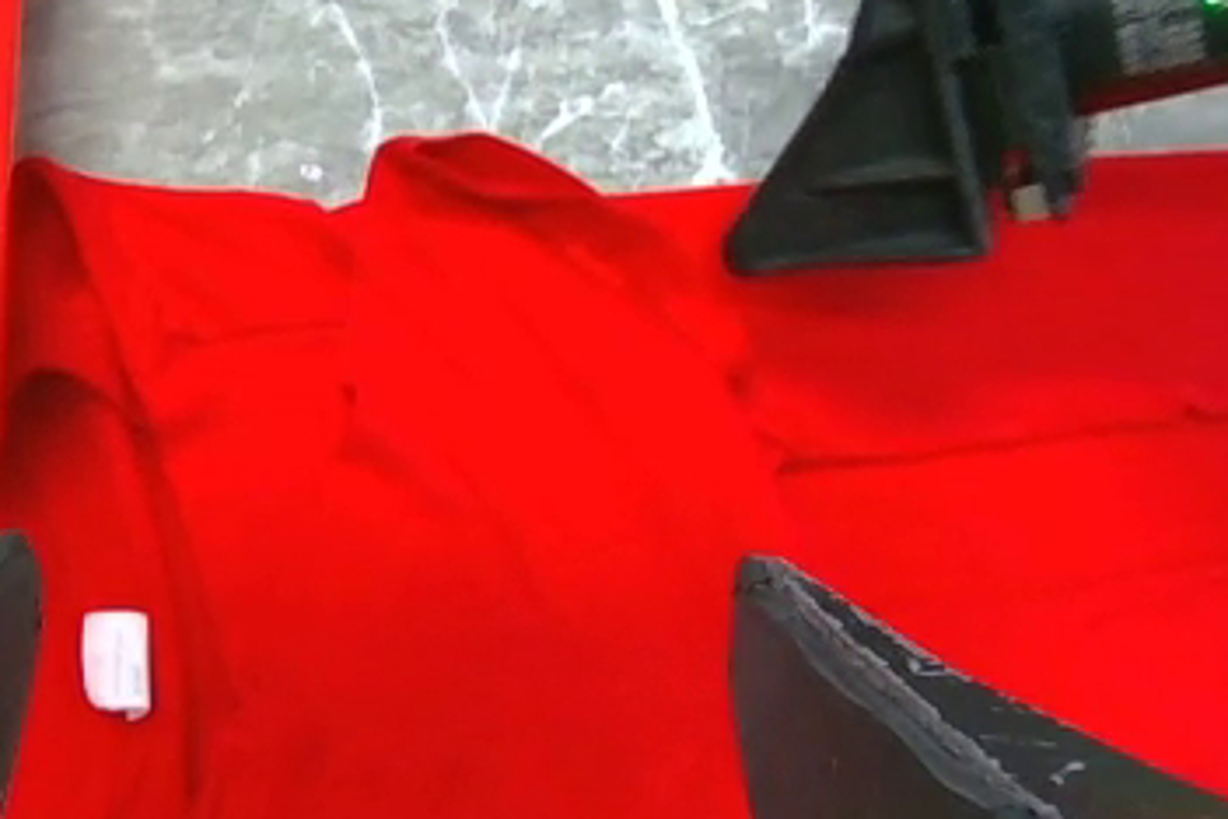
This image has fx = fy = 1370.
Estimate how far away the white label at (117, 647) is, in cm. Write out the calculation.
Real size ≈ 2.6 cm
Opposite edges: (117, 610), (117, 712)
Size in pixels = 712 - 610 = 102 px
Distance = focal length × real size / size in pixels = 1370 × 2.6 / 102 = 34.9 cm
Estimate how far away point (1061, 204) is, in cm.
34.6
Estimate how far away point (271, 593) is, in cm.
37.9
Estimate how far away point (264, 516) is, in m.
0.387
